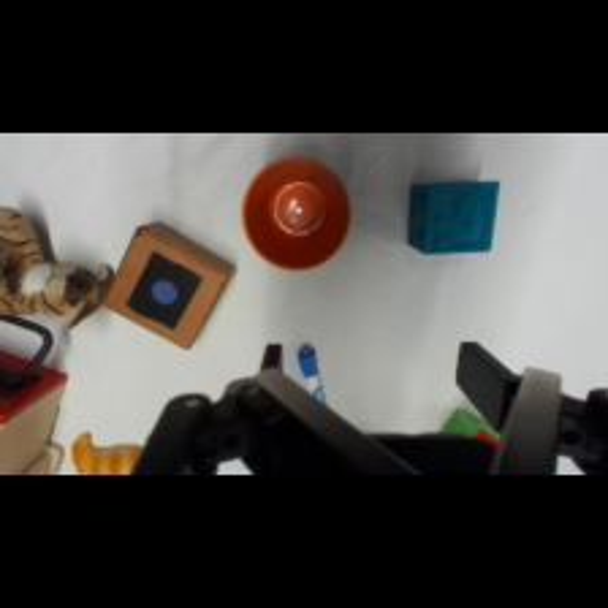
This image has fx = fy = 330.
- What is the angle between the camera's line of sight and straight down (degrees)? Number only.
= 17
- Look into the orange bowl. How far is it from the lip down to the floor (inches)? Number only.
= 3
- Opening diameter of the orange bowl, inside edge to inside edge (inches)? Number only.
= 3
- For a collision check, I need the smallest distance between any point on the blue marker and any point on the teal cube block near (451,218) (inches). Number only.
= 6
